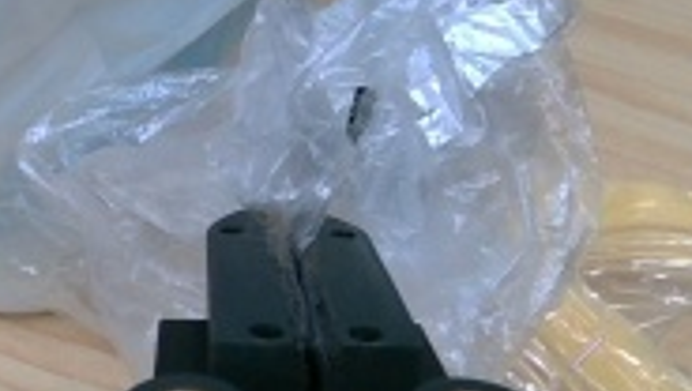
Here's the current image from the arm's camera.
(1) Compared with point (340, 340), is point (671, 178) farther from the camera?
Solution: yes
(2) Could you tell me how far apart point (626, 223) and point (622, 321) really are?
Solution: 3.8 cm
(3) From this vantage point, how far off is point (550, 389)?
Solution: 21.4 cm
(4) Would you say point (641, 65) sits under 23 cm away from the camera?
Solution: no
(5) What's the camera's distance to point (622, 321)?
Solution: 22.6 cm
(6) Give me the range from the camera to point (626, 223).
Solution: 25.4 cm
